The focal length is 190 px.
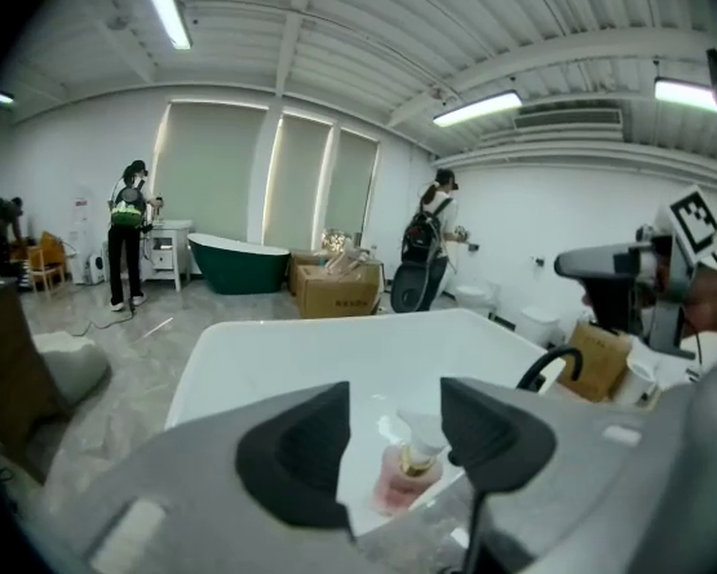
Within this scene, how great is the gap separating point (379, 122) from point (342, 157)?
809mm

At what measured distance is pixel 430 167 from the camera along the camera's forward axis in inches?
130.90

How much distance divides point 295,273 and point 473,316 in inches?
76.08

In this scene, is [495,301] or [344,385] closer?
[344,385]

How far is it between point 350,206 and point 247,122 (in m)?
2.039

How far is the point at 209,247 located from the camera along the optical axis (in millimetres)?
1952

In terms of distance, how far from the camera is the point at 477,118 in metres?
1.903

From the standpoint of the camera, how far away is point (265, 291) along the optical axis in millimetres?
2410

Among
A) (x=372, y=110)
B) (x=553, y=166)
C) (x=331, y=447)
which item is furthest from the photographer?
(x=372, y=110)

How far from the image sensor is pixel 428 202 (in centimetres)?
150.1

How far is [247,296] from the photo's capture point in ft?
7.404

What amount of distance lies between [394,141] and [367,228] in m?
1.667

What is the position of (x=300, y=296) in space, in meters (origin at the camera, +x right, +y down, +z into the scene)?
(-0.603, 0.100, 2.018)

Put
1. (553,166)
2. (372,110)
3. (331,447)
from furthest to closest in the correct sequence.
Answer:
(372,110)
(553,166)
(331,447)

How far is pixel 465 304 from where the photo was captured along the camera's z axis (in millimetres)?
2372

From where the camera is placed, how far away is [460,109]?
153.7 centimetres

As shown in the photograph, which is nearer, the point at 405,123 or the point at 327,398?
the point at 327,398

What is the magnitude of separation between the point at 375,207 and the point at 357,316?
2106 mm

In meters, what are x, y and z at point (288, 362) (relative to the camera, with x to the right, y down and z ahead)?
(-0.273, 0.290, 0.723)

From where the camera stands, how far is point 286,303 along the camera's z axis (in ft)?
7.417

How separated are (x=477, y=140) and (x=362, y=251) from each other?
2789 millimetres

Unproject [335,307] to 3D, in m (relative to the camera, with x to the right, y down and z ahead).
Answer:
(-0.231, 0.198, 1.938)

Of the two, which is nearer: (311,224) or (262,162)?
(262,162)
